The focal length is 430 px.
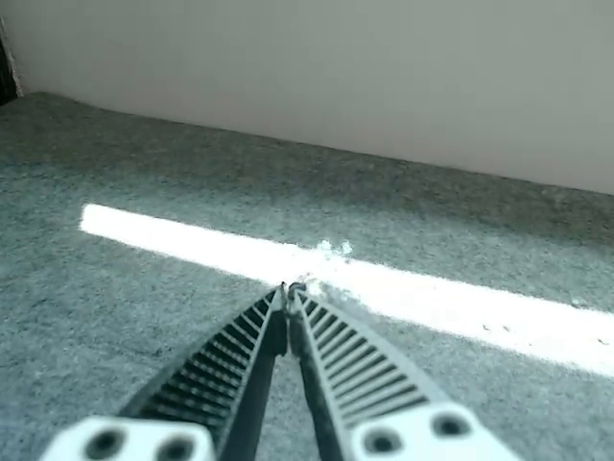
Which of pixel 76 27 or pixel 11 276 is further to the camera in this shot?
pixel 76 27

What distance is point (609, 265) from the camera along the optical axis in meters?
0.338

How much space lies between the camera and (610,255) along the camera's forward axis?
0.348 meters

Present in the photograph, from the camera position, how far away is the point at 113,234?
0.329 meters

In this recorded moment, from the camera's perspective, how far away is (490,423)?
226mm

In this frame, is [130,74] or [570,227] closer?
[570,227]

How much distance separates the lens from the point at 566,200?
1.355 feet

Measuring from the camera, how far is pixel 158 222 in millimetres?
345

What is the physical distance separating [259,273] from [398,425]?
23.5 centimetres

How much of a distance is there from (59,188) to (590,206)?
1.575 feet

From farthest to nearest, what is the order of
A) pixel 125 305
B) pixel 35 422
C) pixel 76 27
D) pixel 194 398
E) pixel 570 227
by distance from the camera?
1. pixel 76 27
2. pixel 570 227
3. pixel 125 305
4. pixel 35 422
5. pixel 194 398

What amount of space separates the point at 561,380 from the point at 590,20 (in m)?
0.287

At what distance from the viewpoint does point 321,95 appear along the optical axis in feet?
1.452

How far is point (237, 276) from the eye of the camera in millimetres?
302

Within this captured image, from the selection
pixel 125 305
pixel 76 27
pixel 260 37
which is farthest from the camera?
pixel 76 27

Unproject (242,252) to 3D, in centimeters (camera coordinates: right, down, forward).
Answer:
(-4.9, 1.6, 32.3)

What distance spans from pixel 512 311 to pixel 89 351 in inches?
10.44

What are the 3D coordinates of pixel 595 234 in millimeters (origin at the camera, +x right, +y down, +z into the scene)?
(246, 4, 370)

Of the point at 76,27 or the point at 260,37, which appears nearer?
the point at 260,37

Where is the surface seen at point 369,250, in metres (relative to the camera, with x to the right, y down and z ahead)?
(0.049, 0.015, 0.334)

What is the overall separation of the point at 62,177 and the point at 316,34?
0.266 meters

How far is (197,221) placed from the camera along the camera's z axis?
350 millimetres

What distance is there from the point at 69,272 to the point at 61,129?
24.2 centimetres
